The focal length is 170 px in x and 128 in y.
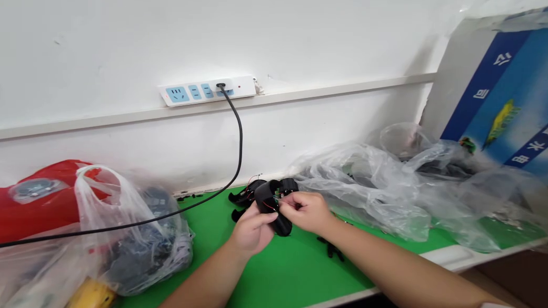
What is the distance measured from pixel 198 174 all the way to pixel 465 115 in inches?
28.47

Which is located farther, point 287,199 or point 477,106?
point 477,106

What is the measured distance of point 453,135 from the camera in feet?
1.44

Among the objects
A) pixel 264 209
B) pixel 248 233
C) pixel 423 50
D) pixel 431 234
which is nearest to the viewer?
pixel 248 233

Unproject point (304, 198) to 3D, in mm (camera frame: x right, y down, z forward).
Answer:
(54, 105, 295)

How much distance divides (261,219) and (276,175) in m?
0.30

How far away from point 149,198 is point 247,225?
0.29m

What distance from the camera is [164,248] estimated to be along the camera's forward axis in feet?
0.97

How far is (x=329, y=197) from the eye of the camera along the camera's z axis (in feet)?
1.45

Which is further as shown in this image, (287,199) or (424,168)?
(424,168)

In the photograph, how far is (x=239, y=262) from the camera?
0.27 meters

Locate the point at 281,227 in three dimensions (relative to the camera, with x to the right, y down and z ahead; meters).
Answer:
(0.014, 0.179, 0.307)

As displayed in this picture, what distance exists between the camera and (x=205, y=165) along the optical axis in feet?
1.60

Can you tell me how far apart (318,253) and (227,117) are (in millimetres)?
430

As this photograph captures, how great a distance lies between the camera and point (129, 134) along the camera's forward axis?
15.01 inches

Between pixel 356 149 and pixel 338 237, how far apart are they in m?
0.31

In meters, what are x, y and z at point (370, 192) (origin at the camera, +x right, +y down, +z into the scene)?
(0.176, 0.094, 0.303)

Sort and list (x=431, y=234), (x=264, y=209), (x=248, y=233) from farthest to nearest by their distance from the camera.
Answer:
1. (x=431, y=234)
2. (x=264, y=209)
3. (x=248, y=233)

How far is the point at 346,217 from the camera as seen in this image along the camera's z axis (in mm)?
393

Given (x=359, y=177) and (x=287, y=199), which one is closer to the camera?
(x=287, y=199)

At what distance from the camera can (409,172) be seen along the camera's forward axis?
366mm

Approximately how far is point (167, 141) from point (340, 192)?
44.6 cm

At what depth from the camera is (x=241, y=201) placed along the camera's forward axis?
1.569 feet
